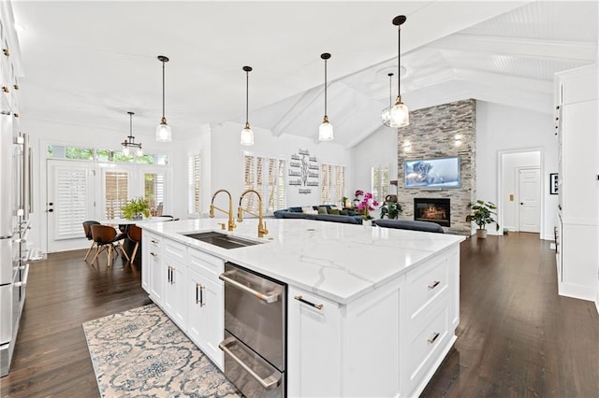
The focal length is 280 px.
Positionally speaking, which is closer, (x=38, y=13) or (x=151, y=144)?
(x=38, y=13)

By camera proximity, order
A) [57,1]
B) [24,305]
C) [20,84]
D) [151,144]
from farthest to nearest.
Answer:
[151,144], [20,84], [24,305], [57,1]

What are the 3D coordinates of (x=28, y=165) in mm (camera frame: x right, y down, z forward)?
(-3028, -371, 3096)

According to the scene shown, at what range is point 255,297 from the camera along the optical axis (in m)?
1.52

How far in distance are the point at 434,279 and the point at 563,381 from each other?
1.11 metres

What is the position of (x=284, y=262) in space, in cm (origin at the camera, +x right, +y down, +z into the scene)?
(-8, 36, 157)

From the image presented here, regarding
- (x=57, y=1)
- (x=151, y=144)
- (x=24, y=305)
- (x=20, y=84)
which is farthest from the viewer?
(x=151, y=144)

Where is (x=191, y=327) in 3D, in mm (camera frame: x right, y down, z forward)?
(-867, 1033, 2223)

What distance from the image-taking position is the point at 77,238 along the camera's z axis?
6.09 metres

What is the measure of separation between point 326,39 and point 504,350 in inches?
130

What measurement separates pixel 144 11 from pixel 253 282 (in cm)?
253

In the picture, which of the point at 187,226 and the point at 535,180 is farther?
the point at 535,180

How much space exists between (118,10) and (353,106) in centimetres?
672

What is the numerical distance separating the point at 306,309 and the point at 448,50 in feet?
18.5

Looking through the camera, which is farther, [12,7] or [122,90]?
[122,90]

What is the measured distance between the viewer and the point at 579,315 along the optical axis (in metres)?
2.83

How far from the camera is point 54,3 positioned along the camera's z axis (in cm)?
230

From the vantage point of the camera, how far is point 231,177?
6805 millimetres

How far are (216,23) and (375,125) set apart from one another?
315 inches

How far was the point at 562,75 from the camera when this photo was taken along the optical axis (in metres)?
3.21

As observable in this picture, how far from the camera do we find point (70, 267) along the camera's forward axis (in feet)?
15.3

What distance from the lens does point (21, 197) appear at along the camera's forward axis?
105 inches

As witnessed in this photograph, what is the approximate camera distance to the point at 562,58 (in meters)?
3.62
